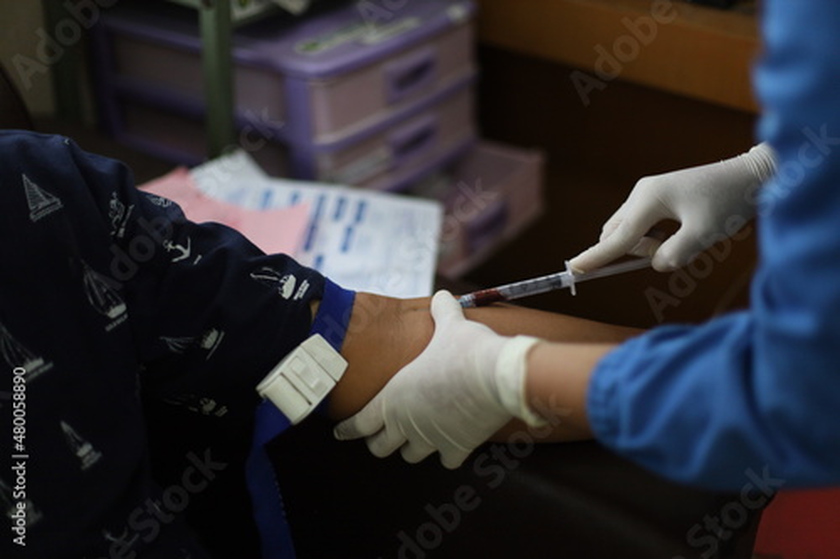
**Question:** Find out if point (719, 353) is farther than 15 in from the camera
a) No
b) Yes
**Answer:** b

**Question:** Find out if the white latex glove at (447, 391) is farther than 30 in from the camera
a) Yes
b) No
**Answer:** a

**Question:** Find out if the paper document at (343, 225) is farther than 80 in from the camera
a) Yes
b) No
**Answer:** b

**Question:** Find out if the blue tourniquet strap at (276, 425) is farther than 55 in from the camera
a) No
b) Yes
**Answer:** a

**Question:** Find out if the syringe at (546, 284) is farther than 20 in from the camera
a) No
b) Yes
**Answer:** b

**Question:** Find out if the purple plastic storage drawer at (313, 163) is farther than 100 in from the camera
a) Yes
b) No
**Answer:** b

